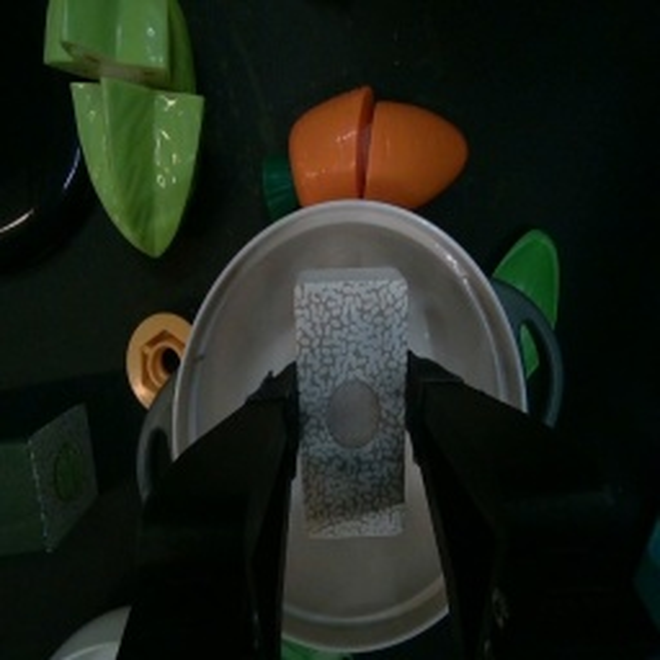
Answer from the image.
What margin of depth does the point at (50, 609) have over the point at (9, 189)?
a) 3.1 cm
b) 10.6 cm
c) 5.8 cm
a
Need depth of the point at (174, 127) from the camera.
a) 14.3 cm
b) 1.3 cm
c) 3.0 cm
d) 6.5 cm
a
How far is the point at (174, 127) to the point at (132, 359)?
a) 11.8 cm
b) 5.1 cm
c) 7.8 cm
c
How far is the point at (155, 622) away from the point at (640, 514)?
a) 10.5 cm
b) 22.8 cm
b
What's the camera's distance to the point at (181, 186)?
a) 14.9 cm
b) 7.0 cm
a
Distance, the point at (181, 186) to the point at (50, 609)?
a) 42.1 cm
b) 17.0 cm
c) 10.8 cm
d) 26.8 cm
b
